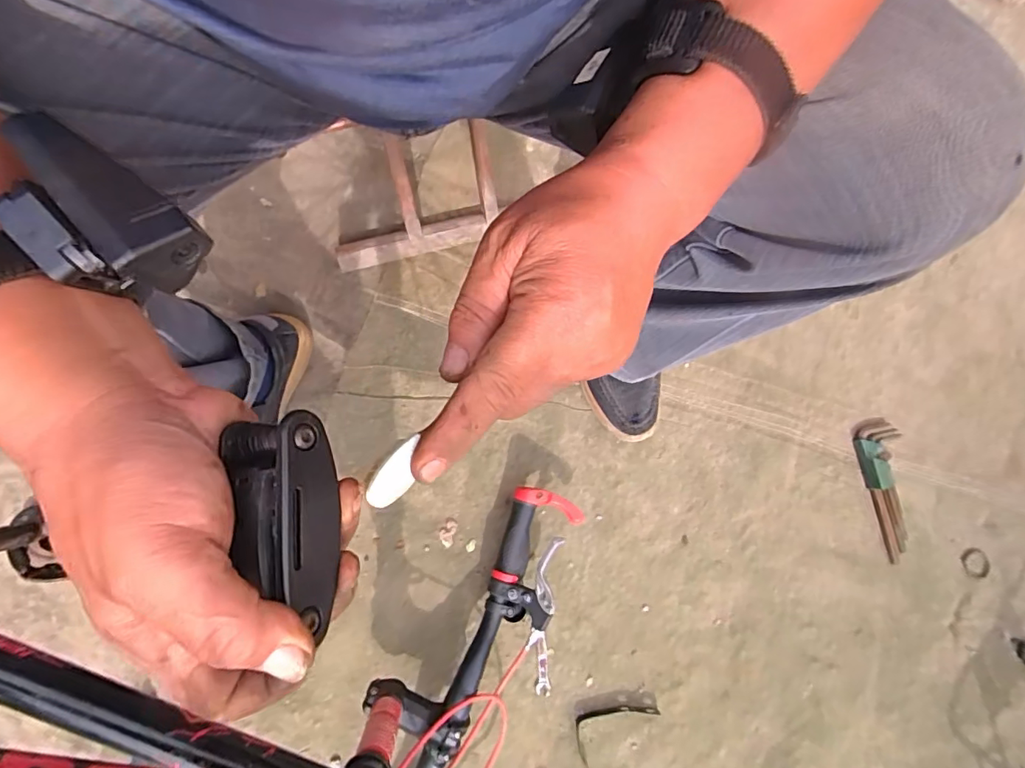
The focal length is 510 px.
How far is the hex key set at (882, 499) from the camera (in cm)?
66.8
